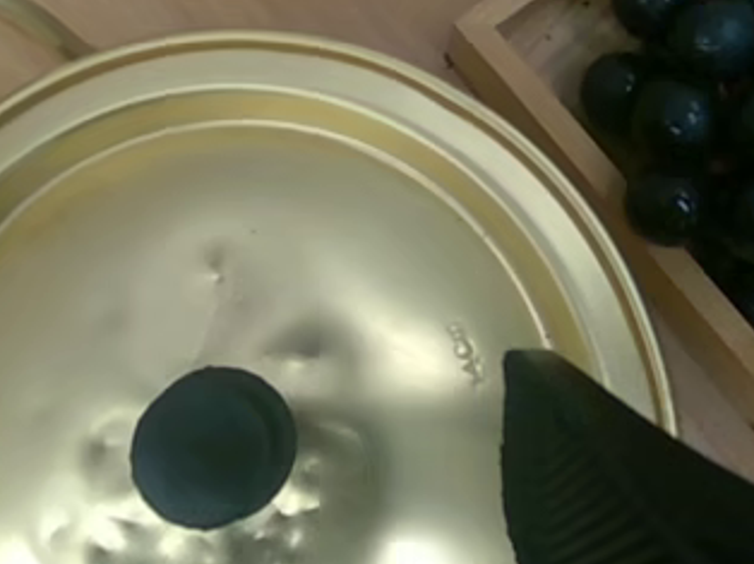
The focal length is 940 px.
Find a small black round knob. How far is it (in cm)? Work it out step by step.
Pixel: (214, 445)
Edge pixels: (153, 508), (272, 390)
Size in pixels = √((272 - 153)² + (508 - 390)²) = 168 px
Physical size ≈ 3.0 cm
Distance from the camera = focal length · physical size / size in pixels = 940 · 3.0 / 168 = 16.8 cm
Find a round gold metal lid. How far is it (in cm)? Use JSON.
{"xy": [296, 212], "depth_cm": 19.2}
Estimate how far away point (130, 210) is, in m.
0.195
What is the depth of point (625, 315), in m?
0.182
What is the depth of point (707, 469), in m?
0.080
